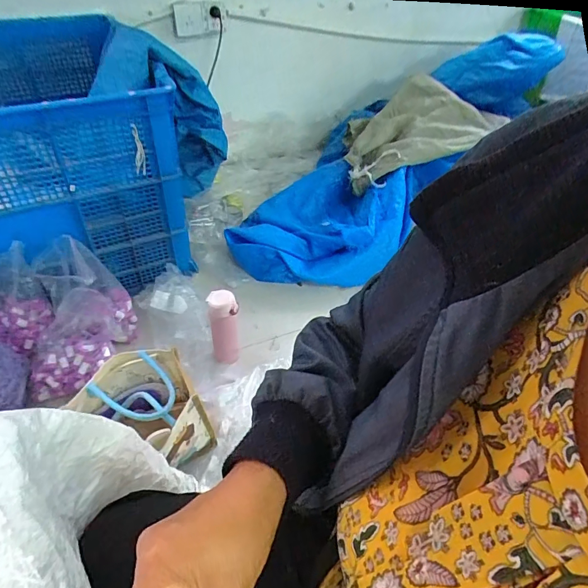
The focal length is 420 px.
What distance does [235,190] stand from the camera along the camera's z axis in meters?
1.623

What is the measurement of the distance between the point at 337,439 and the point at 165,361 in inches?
23.17

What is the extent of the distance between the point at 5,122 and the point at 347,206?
93.3cm

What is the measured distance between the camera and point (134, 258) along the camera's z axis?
1.114 meters

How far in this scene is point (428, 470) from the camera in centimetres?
22.2

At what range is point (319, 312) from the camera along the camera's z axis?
121.3cm

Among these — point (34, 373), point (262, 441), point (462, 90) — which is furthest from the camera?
point (462, 90)

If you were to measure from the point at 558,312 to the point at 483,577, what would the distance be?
117mm

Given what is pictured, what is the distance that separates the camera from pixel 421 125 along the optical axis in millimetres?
1417

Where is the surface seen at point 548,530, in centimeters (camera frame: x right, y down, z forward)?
(9.5, 8.9, 15.6)

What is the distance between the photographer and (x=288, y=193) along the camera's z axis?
147.0 centimetres

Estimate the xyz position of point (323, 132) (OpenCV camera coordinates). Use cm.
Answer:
(13.1, -70.8, 182.5)

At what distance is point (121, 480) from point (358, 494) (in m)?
0.380

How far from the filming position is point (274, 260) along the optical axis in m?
1.243

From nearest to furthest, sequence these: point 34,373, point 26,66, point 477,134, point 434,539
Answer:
1. point 434,539
2. point 34,373
3. point 26,66
4. point 477,134

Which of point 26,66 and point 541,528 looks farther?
point 26,66

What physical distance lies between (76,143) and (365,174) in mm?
881

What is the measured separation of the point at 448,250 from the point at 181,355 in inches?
35.68

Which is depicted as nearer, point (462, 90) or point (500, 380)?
point (500, 380)

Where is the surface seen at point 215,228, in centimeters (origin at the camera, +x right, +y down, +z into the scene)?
(-25.8, -21.5, 136.2)

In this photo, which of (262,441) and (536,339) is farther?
(262,441)

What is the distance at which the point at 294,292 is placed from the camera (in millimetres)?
1255

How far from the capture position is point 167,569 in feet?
0.777
